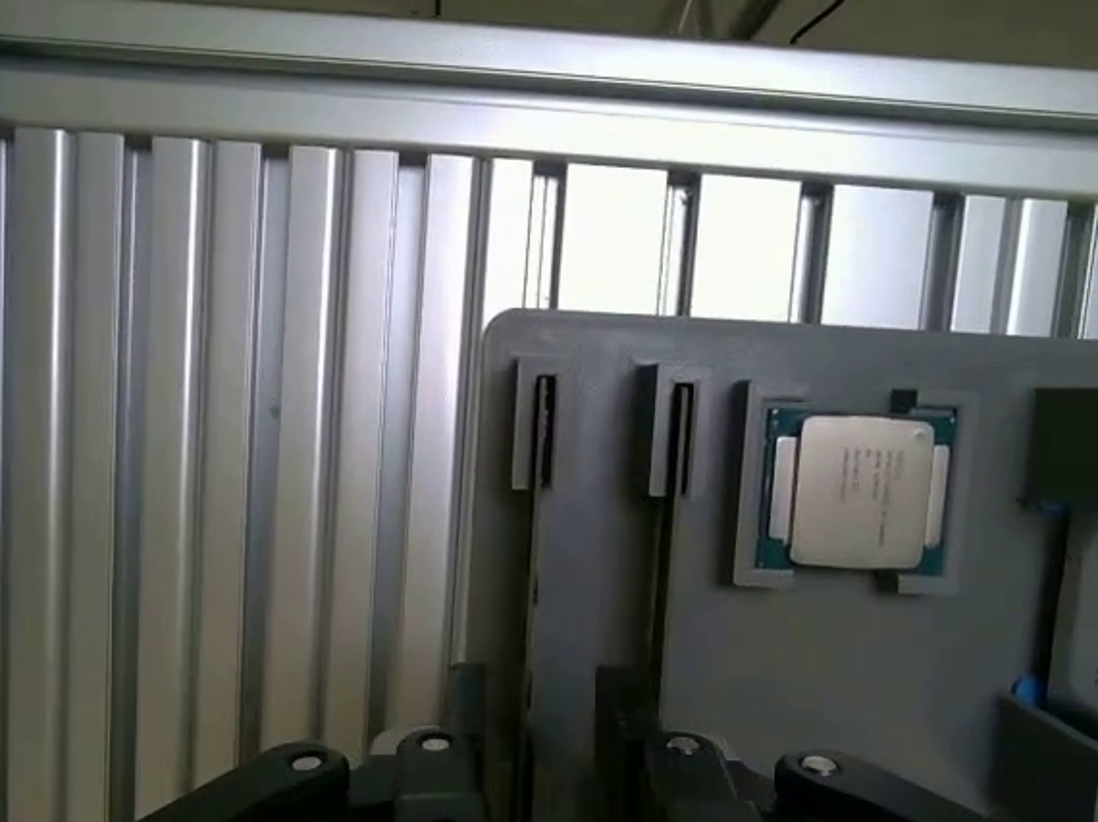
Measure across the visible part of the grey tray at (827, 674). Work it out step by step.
Physical size: about 17.0 cm
Edges: (471, 585), (1036, 616)
Size in the image = sqrt((1036 - 471)^2 + (616 - 585)^2) = 566 px
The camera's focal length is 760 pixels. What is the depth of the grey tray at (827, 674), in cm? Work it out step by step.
Depth = focal length * physical size / size in the image = 760 * 17.0 / 566 = 22.8 cm
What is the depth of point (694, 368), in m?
0.196
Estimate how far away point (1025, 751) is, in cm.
21.5
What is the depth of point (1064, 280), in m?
0.227
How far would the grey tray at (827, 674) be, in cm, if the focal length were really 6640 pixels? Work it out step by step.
Depth = focal length * physical size / size in the image = 6640 * 17.0 / 566 = 199.4 cm
